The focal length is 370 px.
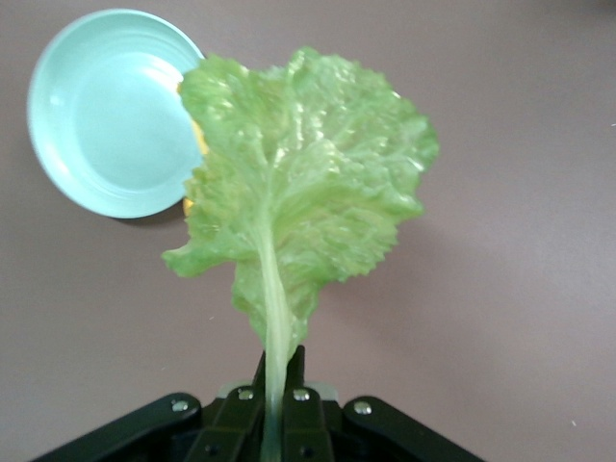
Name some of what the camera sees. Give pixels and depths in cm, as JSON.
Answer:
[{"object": "leaf", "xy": [299, 184], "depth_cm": 15.7}]

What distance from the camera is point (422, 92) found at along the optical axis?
0.354 meters

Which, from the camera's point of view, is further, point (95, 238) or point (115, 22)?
point (95, 238)

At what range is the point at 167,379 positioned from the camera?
0.411m

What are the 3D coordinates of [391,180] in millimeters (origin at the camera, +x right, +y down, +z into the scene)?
(35, -23, 163)

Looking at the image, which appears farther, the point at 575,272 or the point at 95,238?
the point at 95,238

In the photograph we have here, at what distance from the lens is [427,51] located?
0.351 m

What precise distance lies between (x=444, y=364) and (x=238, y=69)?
34.0 centimetres

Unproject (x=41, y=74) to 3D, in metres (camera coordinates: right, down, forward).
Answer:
(-0.268, -0.158, 0.368)

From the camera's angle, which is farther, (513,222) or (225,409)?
(513,222)

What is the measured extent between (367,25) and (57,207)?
0.379 meters

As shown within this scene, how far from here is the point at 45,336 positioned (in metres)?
0.423

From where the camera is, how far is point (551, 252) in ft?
1.163

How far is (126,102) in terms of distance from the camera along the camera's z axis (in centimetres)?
38.1

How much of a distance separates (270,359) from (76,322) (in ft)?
1.241

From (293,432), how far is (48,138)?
415 mm

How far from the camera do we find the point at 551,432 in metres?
0.370

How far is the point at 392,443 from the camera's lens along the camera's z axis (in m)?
0.095
